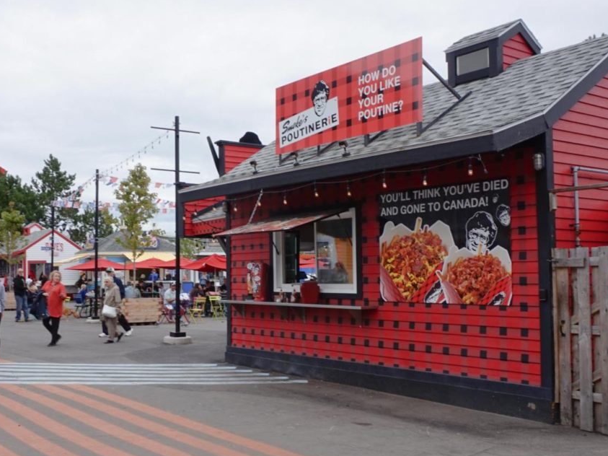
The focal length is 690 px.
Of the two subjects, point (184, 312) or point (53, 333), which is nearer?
point (53, 333)

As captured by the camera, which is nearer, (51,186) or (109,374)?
(109,374)

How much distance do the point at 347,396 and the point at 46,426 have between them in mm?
3935

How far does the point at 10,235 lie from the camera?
47.4m

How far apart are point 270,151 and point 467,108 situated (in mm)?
4837

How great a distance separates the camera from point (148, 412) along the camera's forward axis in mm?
8148

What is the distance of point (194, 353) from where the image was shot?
14.3 metres

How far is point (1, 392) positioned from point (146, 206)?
19.4 m

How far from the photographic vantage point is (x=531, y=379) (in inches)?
303

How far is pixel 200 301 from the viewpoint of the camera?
93.3 ft

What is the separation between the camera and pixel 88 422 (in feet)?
24.7

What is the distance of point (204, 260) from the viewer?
29.8 m

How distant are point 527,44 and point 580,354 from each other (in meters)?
6.29

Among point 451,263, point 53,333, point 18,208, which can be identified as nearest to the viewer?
point 451,263

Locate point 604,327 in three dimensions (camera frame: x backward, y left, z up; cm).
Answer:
(-700, -299, -99)

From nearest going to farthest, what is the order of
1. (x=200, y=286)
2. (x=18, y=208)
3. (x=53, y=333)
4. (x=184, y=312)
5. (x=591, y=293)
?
(x=591, y=293), (x=53, y=333), (x=184, y=312), (x=200, y=286), (x=18, y=208)

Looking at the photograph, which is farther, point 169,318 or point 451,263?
point 169,318

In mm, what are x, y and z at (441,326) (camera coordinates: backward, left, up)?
(-8778, -1737, -1247)

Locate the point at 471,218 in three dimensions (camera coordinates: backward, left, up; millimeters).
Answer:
(-8496, -2026, 115)

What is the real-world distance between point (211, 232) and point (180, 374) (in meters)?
4.29

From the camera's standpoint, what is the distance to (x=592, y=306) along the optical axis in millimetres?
7195

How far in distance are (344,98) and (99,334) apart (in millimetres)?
11441

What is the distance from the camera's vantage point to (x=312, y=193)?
11.0m
